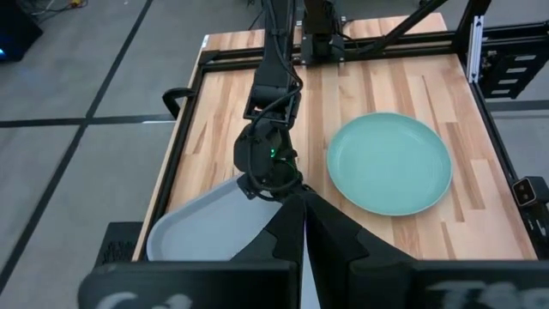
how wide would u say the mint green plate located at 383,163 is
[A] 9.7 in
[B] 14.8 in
A
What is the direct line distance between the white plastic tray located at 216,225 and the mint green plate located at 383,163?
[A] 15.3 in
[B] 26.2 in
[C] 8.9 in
A
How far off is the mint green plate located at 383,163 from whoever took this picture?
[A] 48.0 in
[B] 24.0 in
B
